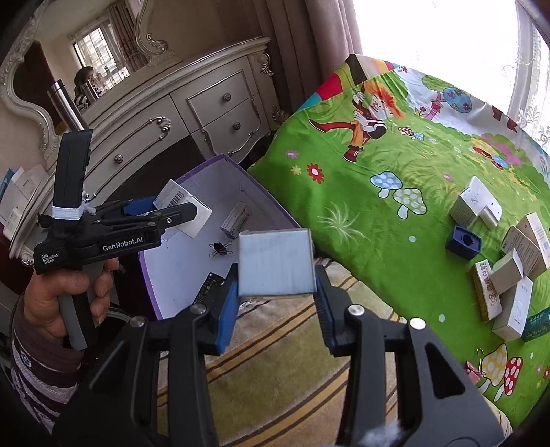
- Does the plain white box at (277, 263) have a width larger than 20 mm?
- Yep
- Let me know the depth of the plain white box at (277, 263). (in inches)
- 4.0 in
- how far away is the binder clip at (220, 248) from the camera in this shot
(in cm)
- 41.5 cm
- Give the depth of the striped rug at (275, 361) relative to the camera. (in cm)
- 12.8 cm
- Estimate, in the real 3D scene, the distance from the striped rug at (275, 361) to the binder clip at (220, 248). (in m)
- 0.311 m
